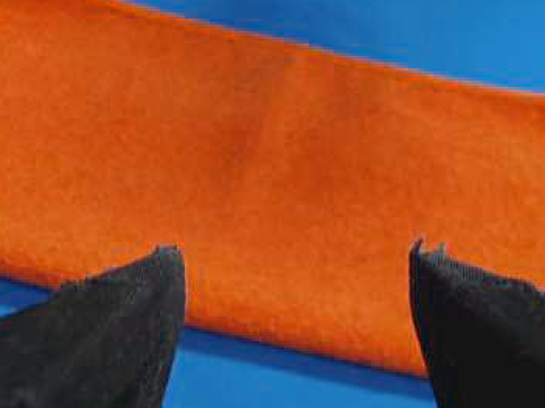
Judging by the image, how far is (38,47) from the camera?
0.422 metres

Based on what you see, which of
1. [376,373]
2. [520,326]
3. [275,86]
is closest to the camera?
[520,326]

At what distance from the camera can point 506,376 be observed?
10.3 centimetres

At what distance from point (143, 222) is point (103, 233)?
1.6cm

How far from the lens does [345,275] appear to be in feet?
1.171

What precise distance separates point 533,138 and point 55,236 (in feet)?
0.652

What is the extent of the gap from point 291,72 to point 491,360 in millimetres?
323

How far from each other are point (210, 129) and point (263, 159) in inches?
1.03

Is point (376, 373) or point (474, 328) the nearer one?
point (474, 328)

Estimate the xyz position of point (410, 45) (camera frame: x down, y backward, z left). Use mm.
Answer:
(-72, -449, -62)

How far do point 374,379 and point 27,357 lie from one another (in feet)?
0.863

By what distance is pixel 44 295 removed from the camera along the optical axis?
350 mm

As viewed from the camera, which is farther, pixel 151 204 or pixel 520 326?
pixel 151 204

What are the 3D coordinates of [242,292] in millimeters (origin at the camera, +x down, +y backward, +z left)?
(31, -348, 10)

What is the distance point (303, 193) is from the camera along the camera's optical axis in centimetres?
38.2

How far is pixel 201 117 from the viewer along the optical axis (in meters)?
0.404

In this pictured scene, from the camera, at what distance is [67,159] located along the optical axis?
1.265ft

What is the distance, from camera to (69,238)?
360 mm

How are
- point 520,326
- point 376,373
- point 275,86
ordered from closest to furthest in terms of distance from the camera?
point 520,326, point 376,373, point 275,86

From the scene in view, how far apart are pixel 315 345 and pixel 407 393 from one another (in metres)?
0.036

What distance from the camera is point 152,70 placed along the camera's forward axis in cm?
42.0

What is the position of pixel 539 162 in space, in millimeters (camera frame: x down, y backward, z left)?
(-17, -406, -109)
